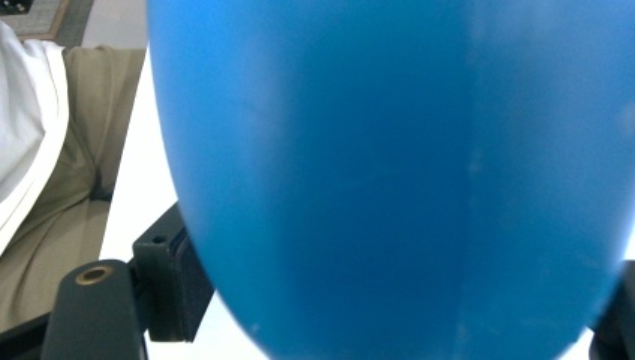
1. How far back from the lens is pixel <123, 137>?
approximately 14.7 in
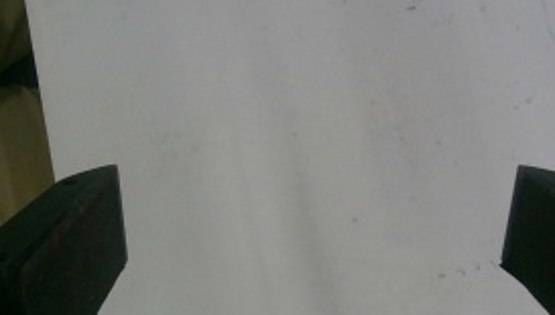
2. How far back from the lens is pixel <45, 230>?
approximately 2.7 in
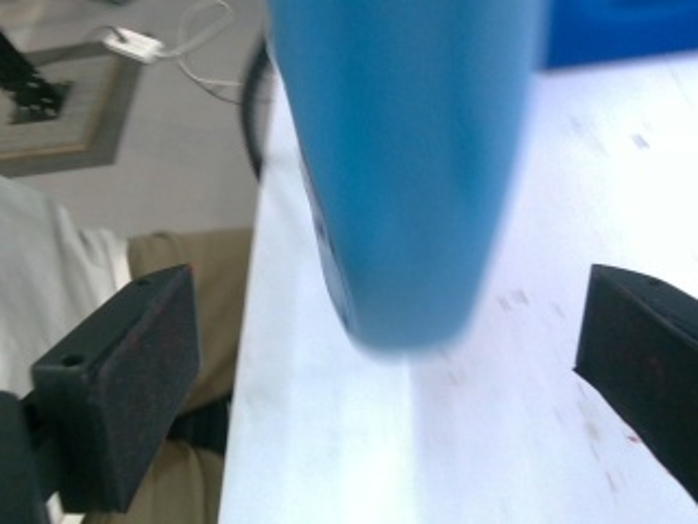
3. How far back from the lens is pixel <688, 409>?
approximately 2.8 in
